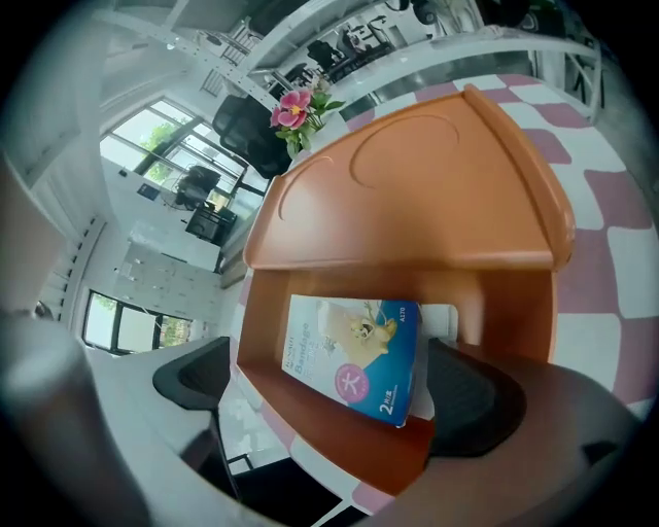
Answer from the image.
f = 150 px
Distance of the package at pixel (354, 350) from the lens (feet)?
Roughly 0.4 feet.
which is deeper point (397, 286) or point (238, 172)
Point (238, 172).
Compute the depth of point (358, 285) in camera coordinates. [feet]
Roughly 0.5 feet.
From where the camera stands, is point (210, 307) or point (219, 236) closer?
Point (210, 307).
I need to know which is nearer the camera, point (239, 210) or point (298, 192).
Point (298, 192).
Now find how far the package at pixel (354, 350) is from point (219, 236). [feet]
Roughly 12.3 feet.
